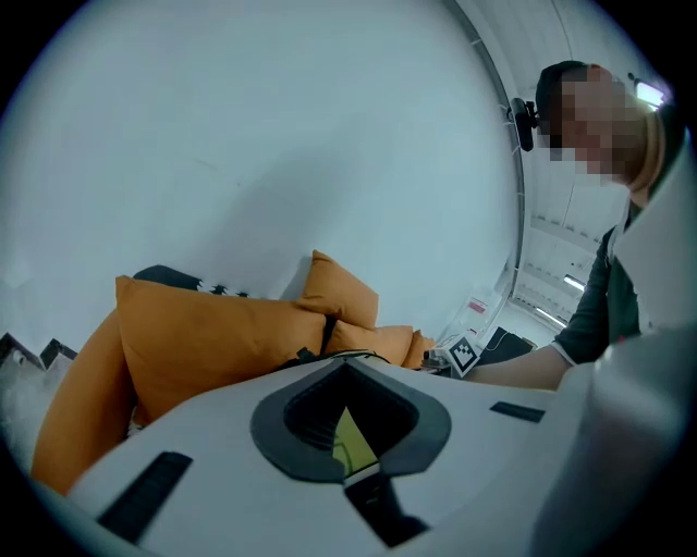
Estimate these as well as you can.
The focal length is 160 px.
point [259, 348] range from camera: 30.4 centimetres.
point [295, 312] vs point [327, 233] closest: Point [295, 312].
camera-to-point [308, 197] distance: 39.9 centimetres.
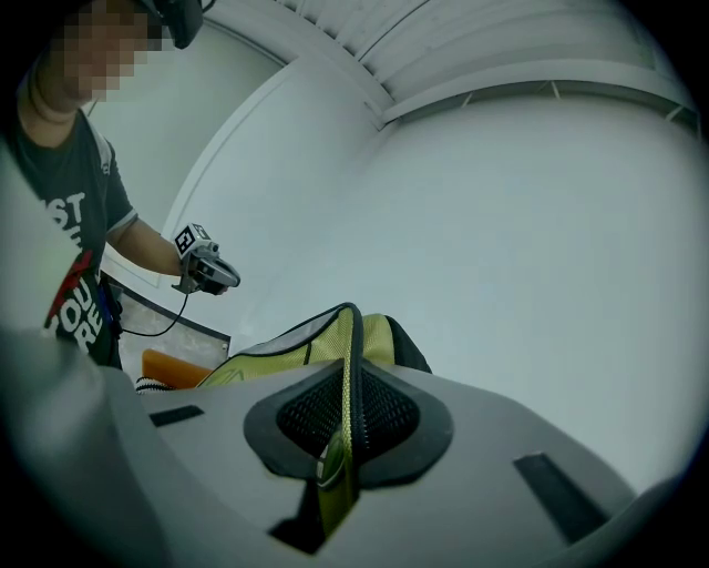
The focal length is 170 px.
point [472, 304] range from camera: 30.4 centimetres.
point [359, 280] vs point [225, 195] closest: Point [359, 280].
camera-to-point [428, 227] distance: 48.2 centimetres.
